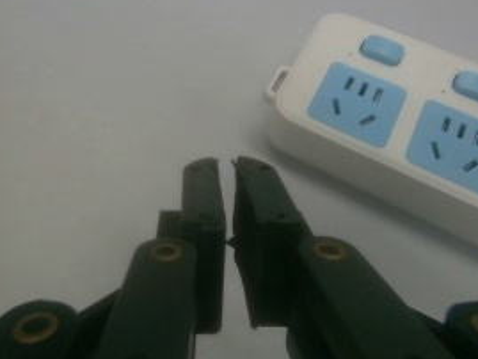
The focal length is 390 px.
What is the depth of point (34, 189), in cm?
18.0
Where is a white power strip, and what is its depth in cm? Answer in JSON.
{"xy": [418, 123], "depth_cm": 15.8}
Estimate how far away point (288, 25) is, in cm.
22.1
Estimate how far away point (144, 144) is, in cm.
18.9
